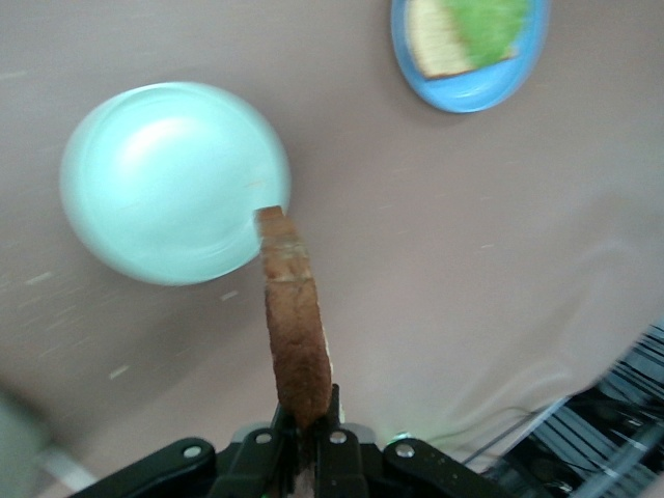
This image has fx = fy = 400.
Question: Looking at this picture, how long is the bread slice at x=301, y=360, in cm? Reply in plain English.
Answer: Tip to tip, the bread slice at x=301, y=360 measures about 8.2 cm.

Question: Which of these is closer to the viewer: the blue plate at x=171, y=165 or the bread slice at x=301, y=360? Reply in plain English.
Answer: The blue plate at x=171, y=165 and the bread slice at x=301, y=360 differ in depth, and the closer of them is the bread slice.

